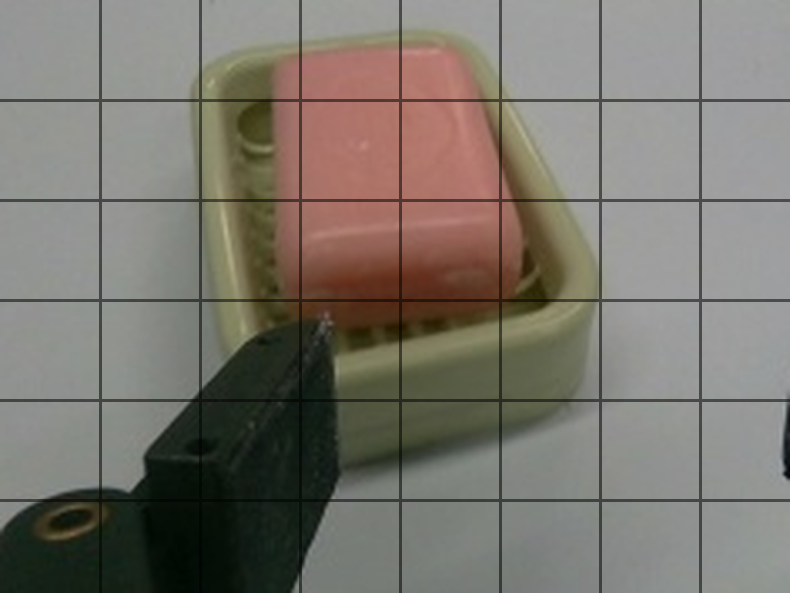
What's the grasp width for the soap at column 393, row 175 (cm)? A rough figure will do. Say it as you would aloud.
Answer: Five centimetres
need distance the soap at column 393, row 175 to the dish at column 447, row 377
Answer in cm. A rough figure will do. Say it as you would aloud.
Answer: Five centimetres
